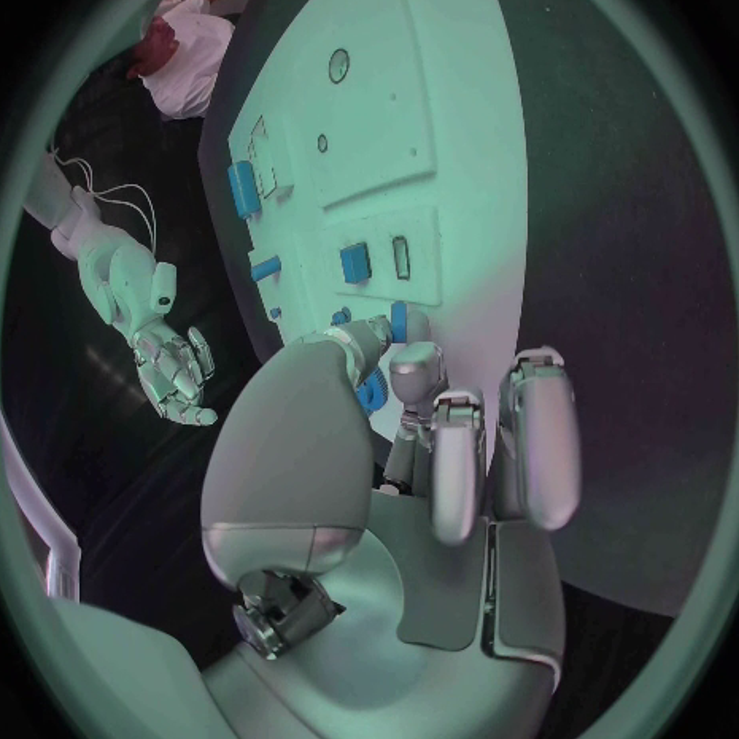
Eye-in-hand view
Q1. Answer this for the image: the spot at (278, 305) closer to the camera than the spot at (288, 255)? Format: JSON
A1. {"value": false}

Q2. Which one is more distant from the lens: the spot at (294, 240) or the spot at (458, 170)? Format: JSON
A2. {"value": "spot at (294, 240)"}

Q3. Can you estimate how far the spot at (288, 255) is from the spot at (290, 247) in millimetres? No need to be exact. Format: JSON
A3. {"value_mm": 10}

